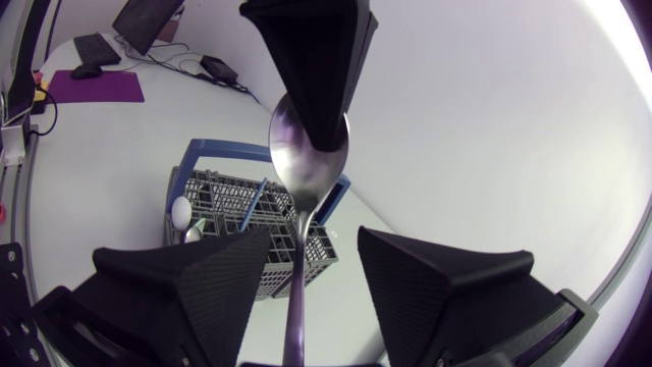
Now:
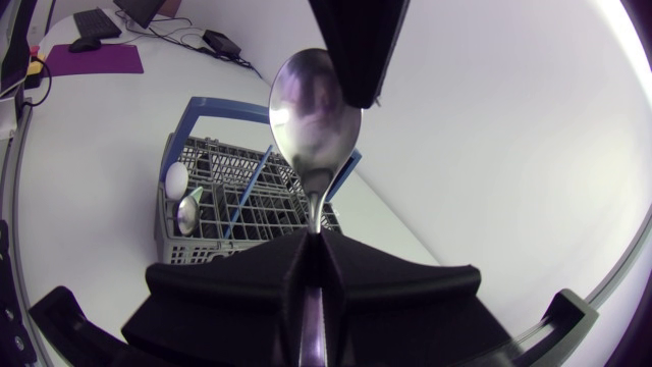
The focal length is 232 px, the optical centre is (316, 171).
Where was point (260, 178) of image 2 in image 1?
[257, 207]
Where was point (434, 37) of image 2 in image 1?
[424, 55]
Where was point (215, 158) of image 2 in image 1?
[215, 189]
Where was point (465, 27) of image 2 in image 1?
[453, 42]
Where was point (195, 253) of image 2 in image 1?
hidden
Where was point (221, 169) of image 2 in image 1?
[221, 199]
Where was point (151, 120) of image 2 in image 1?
[153, 149]
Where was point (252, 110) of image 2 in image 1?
[246, 150]
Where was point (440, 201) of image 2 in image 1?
[437, 216]
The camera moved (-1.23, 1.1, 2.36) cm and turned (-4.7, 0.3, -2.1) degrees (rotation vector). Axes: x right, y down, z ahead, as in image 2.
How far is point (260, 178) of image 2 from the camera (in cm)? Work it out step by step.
In image 1: (257, 207)
Lens distortion: small
Without the rotation = (257, 207) rotated by (4.7, -0.3, 2.1) degrees = (255, 186)
Parallax in y = 186 - 178 = 8 px, too small to triangulate
Depth ≈ 28.7 cm
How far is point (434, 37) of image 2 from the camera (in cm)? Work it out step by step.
In image 1: (424, 55)
Lens distortion: too large to triangulate
Depth ≈ 58.5 cm
